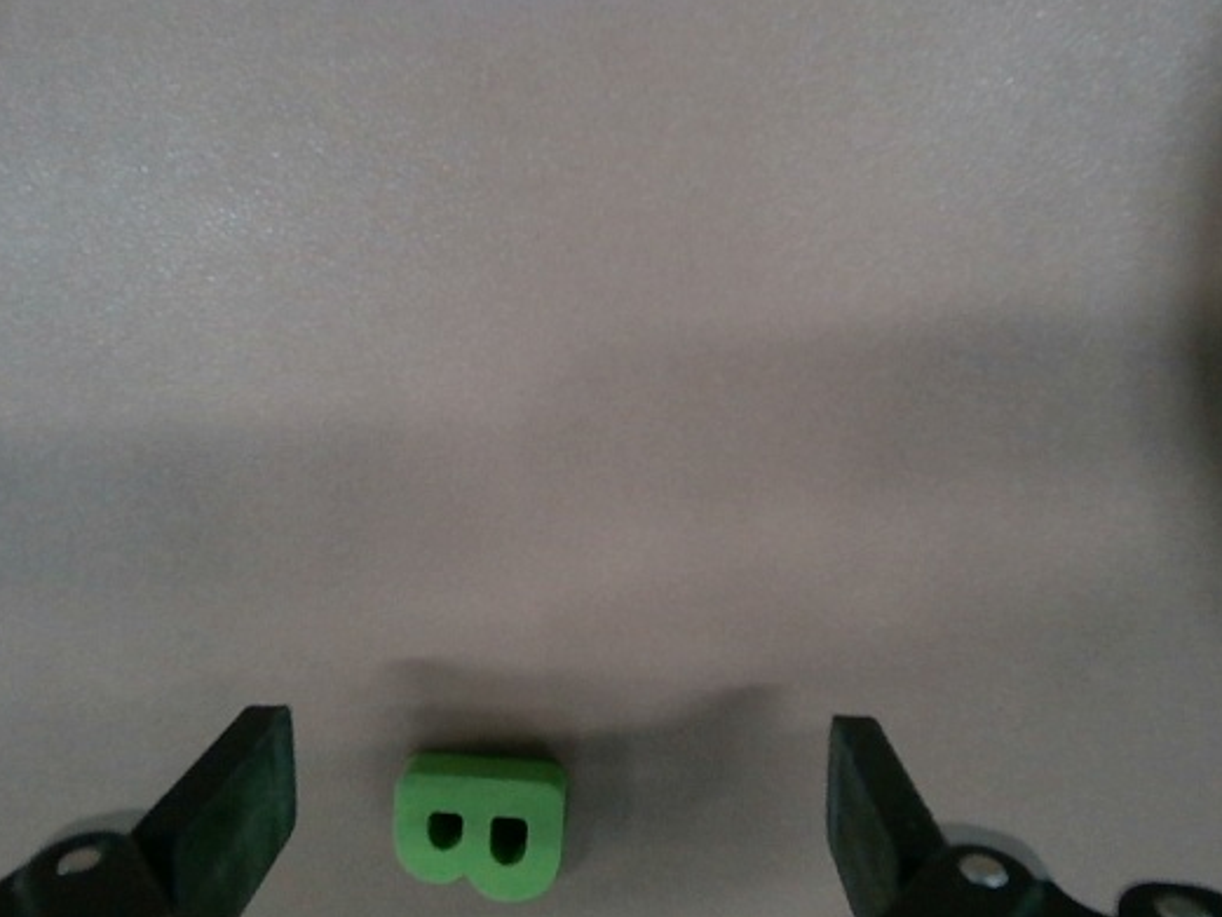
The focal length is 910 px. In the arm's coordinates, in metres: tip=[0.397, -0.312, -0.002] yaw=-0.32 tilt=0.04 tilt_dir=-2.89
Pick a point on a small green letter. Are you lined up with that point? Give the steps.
Small green letter: pixel (479, 819)
Where the gripper would land: (562, 757)
Error right in the picture ≈ -0.015 m
Error up in the picture ≈ -0.009 m
Picture right, in the arm's axes = (cos(yaw), sin(yaw)) = (cos(-0.32), sin(-0.32)) = (0.949, -0.315)
Picture up, in the arm's axes = (-sin(yaw), cos(yaw)) = (0.315, 0.949)
Move = error right × picture right + error up × picture up = -0.015 × (0.949, -0.315) + (-0.009) × (0.315, 0.949) = (-0.017, -0.004) m
Target = tip + move = (0.397, -0.312) + (-0.017, -0.004) = (0.380, -0.316) m
Distance to move = √((-0.017)² + (-0.004)²) = 0.017 m
Lined up (within 0.02 m)? 0.017 < 0.02, so yes
